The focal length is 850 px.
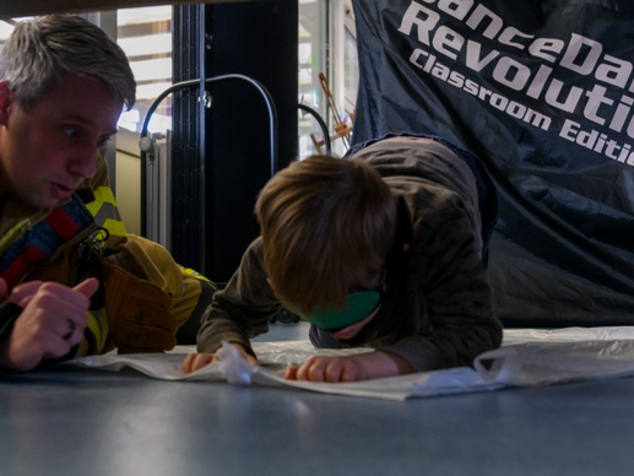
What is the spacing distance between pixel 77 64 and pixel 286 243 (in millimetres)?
506

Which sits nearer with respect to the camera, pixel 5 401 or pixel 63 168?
pixel 5 401

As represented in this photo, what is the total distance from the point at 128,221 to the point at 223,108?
1.05m

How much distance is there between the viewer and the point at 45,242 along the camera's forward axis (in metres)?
1.50

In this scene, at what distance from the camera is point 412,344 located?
1190 mm

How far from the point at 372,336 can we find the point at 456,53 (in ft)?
7.22

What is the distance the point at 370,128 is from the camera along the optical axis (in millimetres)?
3589

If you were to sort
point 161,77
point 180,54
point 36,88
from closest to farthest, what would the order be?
point 36,88 → point 180,54 → point 161,77

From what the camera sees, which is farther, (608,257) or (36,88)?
(608,257)

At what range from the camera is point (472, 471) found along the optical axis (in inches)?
21.9

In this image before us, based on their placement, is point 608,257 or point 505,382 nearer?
point 505,382

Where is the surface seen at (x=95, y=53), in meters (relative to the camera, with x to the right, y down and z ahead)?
(-0.37, -0.30, 1.43)

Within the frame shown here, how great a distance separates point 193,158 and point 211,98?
237mm

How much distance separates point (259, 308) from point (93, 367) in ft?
1.13

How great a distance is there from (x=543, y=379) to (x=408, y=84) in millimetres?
2553

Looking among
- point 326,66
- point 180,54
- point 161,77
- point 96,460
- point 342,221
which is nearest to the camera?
point 96,460

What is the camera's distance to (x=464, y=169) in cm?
189

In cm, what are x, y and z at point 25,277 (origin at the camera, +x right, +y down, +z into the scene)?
(-52, 7, 151)

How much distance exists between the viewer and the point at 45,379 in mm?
1123

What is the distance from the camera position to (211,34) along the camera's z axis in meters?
3.15

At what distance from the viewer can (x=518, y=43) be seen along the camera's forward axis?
11.1 feet

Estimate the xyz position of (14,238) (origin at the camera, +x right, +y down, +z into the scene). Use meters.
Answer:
(-0.52, 0.00, 1.46)

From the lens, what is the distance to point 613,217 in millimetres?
3201
